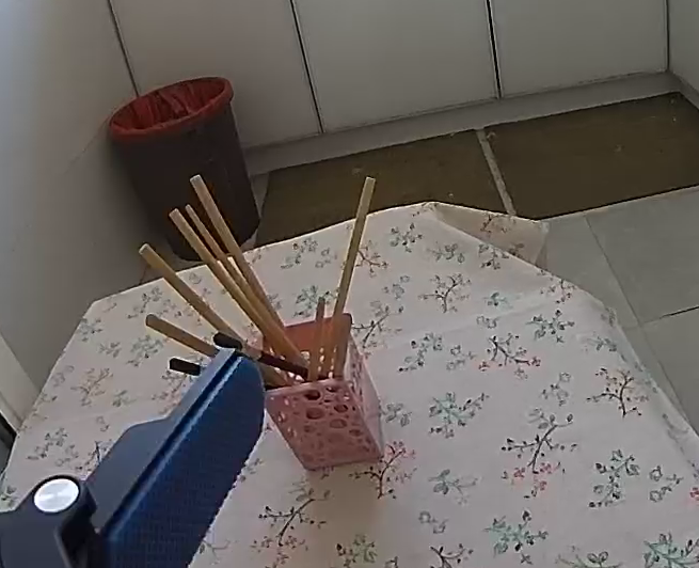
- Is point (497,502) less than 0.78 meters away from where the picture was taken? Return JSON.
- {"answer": true}
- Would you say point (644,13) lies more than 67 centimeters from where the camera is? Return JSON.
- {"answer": true}
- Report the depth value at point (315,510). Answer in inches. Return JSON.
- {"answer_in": 19.9}
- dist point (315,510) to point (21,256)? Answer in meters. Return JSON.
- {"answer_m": 0.669}
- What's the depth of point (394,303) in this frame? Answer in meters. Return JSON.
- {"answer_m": 0.676}
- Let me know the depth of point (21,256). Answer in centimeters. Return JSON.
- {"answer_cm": 92.9}
